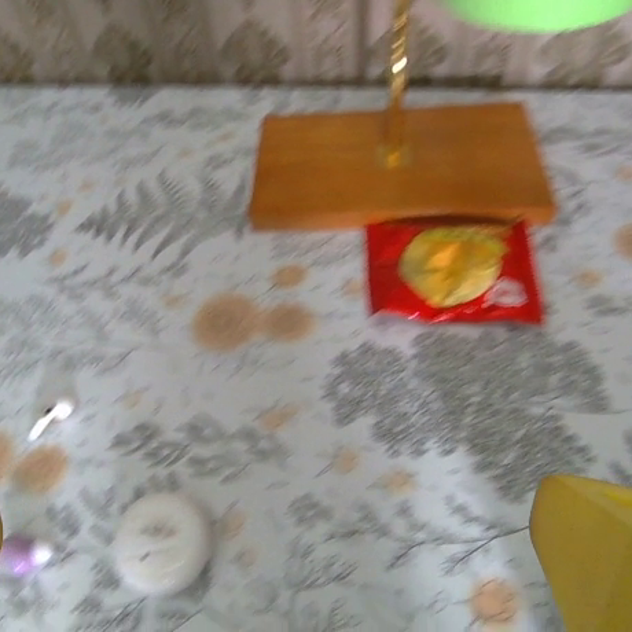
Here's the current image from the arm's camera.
> In an unmirrored copy of the camera image, which side of the whitish earbud at (52, 415) would the red packet at (451, 268) appear on: left or right?
right
> To protect a centred gripper from the red packet at (451, 268), on which side should a bumper pad go, left or right?
right
> Which half of the picture would contain the white case at (162, 542), right or left, after a flip that keeps the left and right edges where they are?
left
> In the picture, is moving to the white case at (162, 542) from the centre a move towards or away from the right edge?
away from
